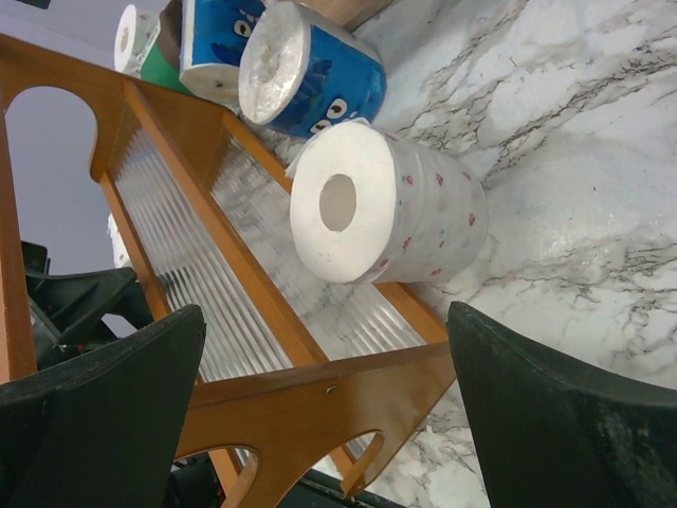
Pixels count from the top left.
[request] Judging by depth only, is pixel column 260, row 404 nearer to the viewer than pixel column 648, row 77?
A: Yes
B: No
[reply] A: Yes
[request] Say the depth of pixel column 575, row 191.
A: 7 inches
B: 30 inches
C: 11 inches
D: 18 inches
[reply] C: 11 inches
[request] What's the 3D distance pixel column 575, row 191 to pixel column 648, row 77?
A: 2 inches
B: 3 inches
[reply] B: 3 inches
[request] How far does pixel column 207, row 141 lie from the point of view of this shot?
A: 24 inches
B: 42 inches
[reply] A: 24 inches
[request] Find the distance between pixel column 606, row 254 and pixel column 260, row 404.
A: 9 inches
B: 54 inches
C: 17 inches
D: 30 inches
[reply] A: 9 inches
[request] Along the viewing direction, how far away is pixel column 606, row 254?
A: 10 inches
B: 35 inches
C: 23 inches
D: 16 inches
[reply] A: 10 inches
[request] What is the distance between the camera and pixel column 653, row 331?
A: 19 inches
B: 10 inches
[reply] B: 10 inches
[request] Quick one: depth of pixel column 424, row 87?
A: 10 inches
B: 15 inches
C: 32 inches
D: 22 inches
[reply] B: 15 inches
